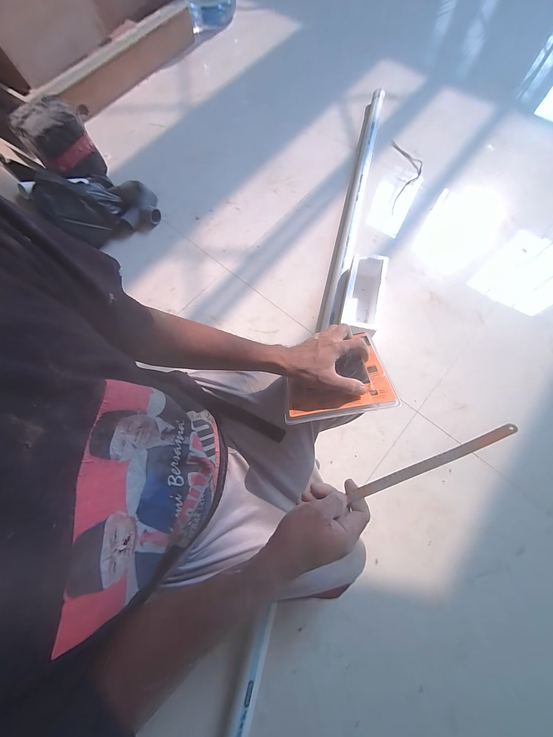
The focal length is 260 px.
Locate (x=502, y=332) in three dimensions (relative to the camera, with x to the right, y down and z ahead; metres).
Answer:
(0.740, -0.119, 0.862)

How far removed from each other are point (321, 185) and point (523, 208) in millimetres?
786

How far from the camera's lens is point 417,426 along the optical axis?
0.773 metres

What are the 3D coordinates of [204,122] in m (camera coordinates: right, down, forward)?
(-0.363, -1.232, 1.321)

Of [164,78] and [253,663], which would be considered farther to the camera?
[164,78]

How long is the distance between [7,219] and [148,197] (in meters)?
1.050

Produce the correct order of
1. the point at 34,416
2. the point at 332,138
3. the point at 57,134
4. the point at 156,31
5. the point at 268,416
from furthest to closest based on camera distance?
the point at 156,31
the point at 332,138
the point at 57,134
the point at 268,416
the point at 34,416

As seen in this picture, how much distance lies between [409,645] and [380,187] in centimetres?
145.1

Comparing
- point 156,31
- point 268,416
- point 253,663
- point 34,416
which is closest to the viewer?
point 34,416

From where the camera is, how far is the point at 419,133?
3.966ft

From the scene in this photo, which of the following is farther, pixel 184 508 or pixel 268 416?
pixel 268 416

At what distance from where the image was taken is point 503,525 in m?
0.677

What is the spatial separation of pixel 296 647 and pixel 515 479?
705 mm

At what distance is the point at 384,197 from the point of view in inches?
41.16

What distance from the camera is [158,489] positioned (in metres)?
0.296

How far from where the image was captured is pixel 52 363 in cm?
18.9

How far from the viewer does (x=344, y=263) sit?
2.955 ft

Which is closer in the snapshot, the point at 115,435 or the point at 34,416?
the point at 34,416

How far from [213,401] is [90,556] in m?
0.297

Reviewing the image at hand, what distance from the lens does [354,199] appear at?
1.006 m

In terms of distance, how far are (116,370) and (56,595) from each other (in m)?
0.164

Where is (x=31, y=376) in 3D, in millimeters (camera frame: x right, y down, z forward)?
(-162, 6, 175)

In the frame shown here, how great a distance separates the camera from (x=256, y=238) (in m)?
1.021
